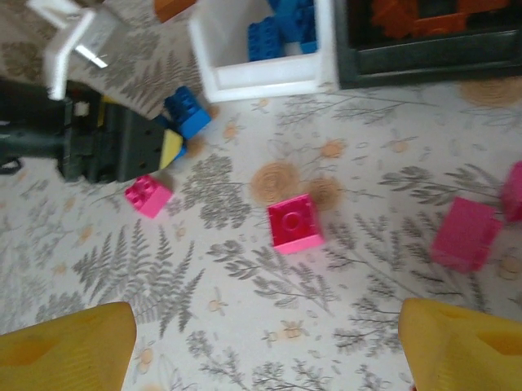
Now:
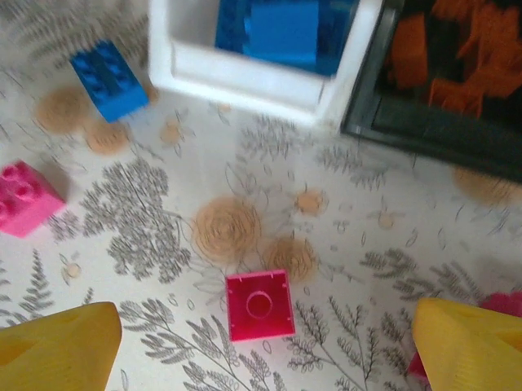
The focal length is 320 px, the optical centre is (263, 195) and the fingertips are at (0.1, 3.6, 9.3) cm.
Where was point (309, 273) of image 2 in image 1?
[337, 200]
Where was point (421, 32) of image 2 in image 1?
out of view
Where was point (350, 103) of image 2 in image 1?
[337, 63]
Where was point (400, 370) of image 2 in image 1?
[424, 259]
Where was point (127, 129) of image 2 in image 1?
[203, 138]
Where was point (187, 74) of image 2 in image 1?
[228, 86]
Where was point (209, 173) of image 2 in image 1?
[257, 150]
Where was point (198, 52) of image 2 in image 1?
[230, 68]
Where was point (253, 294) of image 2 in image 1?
[287, 215]
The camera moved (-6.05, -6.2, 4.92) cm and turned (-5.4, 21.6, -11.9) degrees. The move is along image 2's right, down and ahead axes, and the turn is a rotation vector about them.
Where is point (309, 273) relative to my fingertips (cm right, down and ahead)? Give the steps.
Match in image 1: (337, 200)
Lens distortion: small
Without the rotation = (337, 200) rotated by (5.4, -21.6, 11.9) degrees = (216, 172)
Disparity in y = 172 - 273 = -101 px
Pixels from centre = 172 - 195 = -23 px
Depth = (focal length × move down - pixels from centre × move ahead) / disparity = (320 × (-6.2) - (-23) × 4.92) / (-101) = (-1984 - (-113.16)) / (-101) = -1870.84 / (-101) = 18.5 cm
Right of the camera = (x - centre x) × depth / focal length = (309 - 263) × 18.5 / 320 = 2.7 cm
Down from the camera = (y - centre y) × depth / focal length = (273 - 195) × 18.5 / 320 = 4.5 cm
From the fingertips = (right, down, depth) - fingertips = (2.7, 4.5, 18.5) - (0.1, 3.6, 9.3) = (2.6, 0.9, 9.2) cm
Between the fingers? no
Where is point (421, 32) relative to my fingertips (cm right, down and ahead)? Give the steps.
Match in image 1: out of view, so can't triangulate
Estimated depth ≈ 19.9 cm
Right of the camera ≈ 10.0 cm
Down from the camera ≈ -10.3 cm
From the fingertips = (right, down, depth) - fingertips = (10.0, -10.3, 19.9) - (0.1, 3.6, 9.3) = (9.9, -13.9, 10.6) cm
Between the fingers? no
